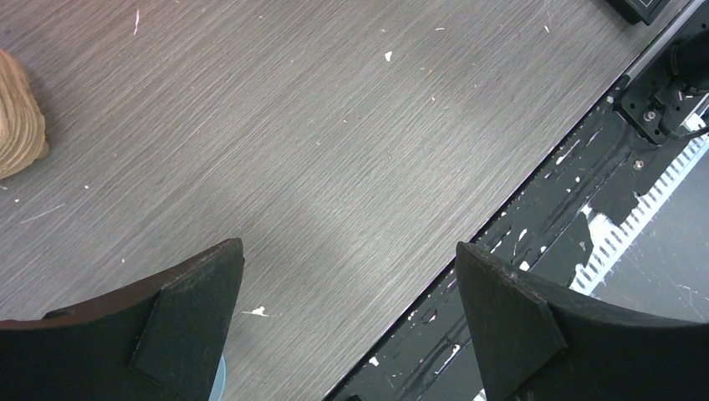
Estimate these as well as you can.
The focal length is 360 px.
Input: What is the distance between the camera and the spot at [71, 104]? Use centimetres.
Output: 32.1 centimetres
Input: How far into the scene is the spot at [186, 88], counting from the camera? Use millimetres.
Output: 336 millimetres
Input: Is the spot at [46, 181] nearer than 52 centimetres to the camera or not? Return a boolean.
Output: true
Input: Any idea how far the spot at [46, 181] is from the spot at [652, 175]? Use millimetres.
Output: 606 millimetres
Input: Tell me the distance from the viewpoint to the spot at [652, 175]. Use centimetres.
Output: 39.5 centimetres
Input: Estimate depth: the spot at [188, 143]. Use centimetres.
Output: 33.3 centimetres
